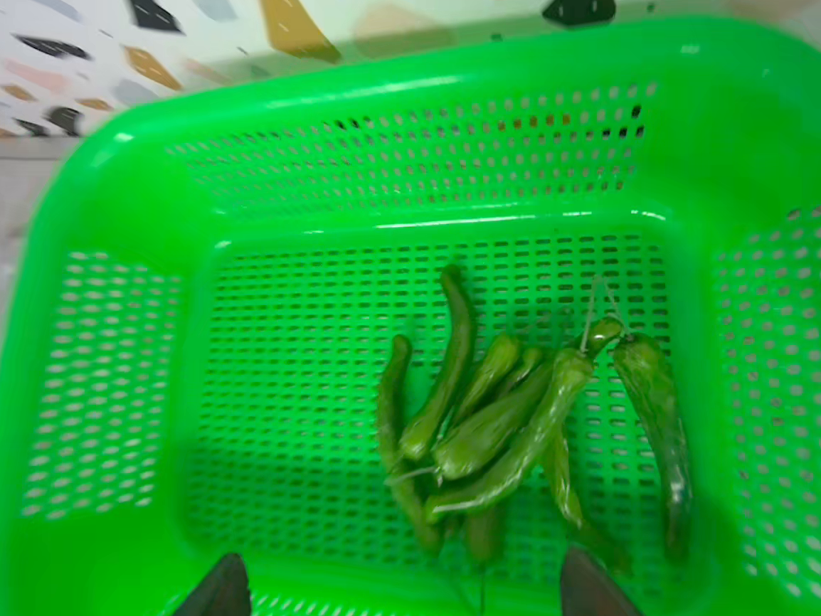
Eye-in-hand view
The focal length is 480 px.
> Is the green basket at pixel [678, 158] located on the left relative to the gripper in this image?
no
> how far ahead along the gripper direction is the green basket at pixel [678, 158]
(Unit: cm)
16.7 centimetres
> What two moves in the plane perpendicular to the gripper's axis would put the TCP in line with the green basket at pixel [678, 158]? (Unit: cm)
right by 12.5 centimetres, then up by 4.5 centimetres
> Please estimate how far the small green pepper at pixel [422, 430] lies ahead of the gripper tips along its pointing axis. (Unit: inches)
5.0 inches
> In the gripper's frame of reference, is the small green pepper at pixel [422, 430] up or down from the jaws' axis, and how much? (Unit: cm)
down by 7.3 centimetres
